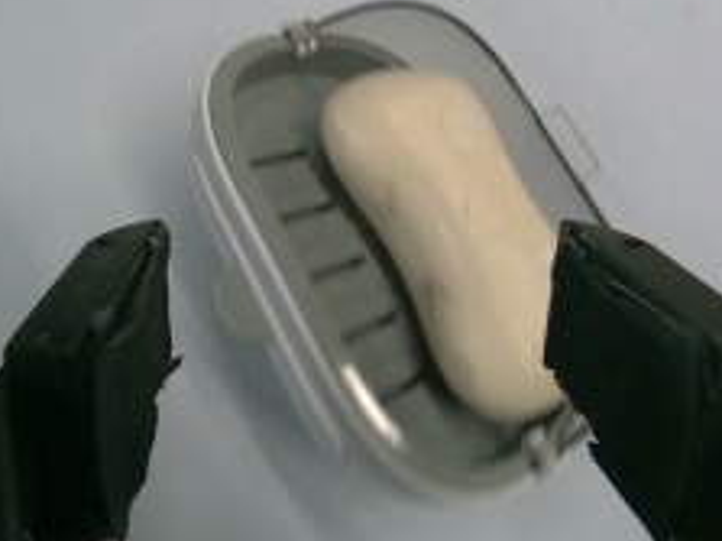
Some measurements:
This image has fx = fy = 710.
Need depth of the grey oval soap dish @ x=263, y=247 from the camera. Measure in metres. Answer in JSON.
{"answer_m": 0.163}

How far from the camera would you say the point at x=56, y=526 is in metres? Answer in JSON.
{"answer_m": 0.070}

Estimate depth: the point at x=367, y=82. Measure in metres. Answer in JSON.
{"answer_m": 0.181}

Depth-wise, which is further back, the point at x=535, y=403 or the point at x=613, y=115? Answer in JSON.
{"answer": "point at x=613, y=115"}

